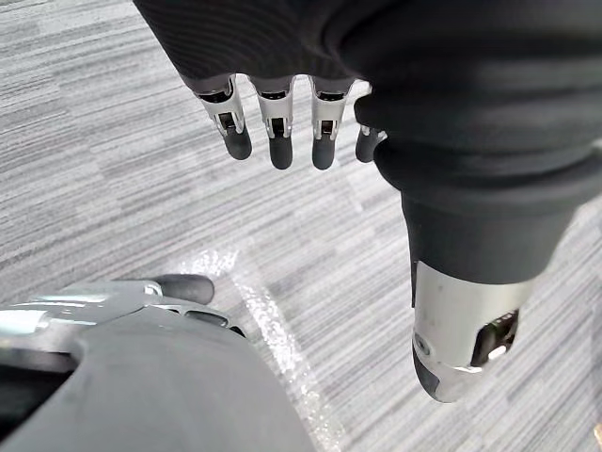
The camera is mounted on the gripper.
I need to know if point x=219, y=178 is closer than 50 inches to the camera. Yes or no? yes
whether point x=242, y=137 is farther from the viewer than point x=71, y=169
Yes or no? no
Depth to point x=399, y=258, please. 25.3 inches
Work out which of point x=448, y=420 and point x=22, y=279 is closer to the camera. point x=22, y=279
From this vantage point, how far off is point x=97, y=271? 18.9 inches
In the actual world, point x=97, y=271 is how far from point x=71, y=169? 7.2 inches
Let me check the distance from point x=448, y=420 to point x=399, y=258. 15.1 inches
